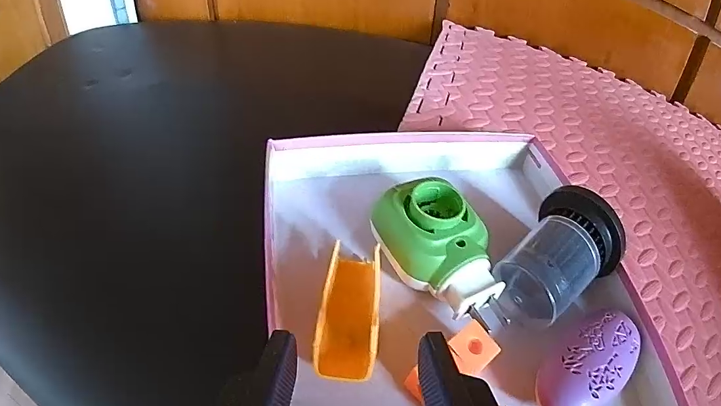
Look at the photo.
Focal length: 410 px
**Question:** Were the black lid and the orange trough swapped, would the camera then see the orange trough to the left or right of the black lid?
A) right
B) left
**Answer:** A)

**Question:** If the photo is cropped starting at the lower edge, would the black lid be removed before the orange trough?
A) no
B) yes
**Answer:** A)

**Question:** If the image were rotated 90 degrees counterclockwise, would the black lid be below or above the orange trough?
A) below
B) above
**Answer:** B)

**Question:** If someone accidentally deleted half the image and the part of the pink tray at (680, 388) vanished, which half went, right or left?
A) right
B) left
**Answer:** A)

